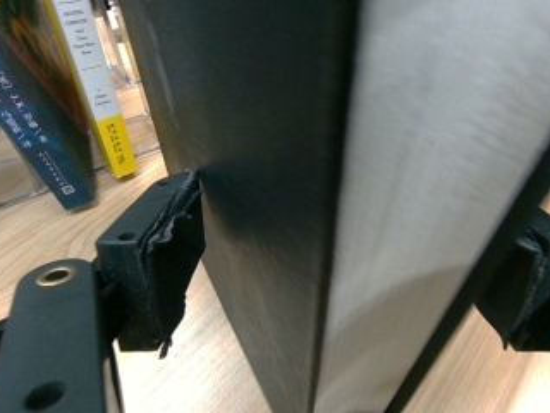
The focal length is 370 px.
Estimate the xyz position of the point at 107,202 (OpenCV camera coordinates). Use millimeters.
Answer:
(-97, -2, 222)

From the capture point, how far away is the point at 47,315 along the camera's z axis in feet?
0.205

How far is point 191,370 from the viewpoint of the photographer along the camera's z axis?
15.0 cm

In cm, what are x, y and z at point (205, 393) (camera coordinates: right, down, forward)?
(-2.6, 7.1, 14.4)

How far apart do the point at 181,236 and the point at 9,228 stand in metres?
0.173

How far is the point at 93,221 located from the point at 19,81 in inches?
3.07

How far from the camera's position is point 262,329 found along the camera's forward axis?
108mm

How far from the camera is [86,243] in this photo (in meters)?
0.200

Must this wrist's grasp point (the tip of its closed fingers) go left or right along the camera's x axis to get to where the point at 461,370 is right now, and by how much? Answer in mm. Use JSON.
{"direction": "right", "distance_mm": 58}

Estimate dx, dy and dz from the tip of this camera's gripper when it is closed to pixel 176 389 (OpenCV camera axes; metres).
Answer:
(-0.054, 0.068, 0.035)

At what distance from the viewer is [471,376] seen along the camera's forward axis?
5.63 inches

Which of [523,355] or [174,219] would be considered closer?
[174,219]

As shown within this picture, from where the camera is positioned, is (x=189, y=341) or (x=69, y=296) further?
(x=189, y=341)

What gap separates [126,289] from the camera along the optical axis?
7.7 centimetres

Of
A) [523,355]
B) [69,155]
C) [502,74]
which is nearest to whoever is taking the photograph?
[502,74]

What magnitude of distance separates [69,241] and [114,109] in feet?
0.242

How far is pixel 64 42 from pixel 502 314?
0.662 ft

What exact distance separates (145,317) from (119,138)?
0.159 metres

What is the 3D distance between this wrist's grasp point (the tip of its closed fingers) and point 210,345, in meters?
0.085

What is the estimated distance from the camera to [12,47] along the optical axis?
172mm

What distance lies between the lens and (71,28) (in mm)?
170

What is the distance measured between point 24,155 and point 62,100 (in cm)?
5.3

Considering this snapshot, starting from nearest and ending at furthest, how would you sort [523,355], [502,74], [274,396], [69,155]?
[502,74], [274,396], [523,355], [69,155]

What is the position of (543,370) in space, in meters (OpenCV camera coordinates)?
(0.109, 0.066, 0.143)

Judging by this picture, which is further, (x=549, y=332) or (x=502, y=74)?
(x=549, y=332)

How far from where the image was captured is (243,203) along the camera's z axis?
85 millimetres

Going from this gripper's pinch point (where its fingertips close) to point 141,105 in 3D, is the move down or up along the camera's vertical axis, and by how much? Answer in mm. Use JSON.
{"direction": "up", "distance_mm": 80}
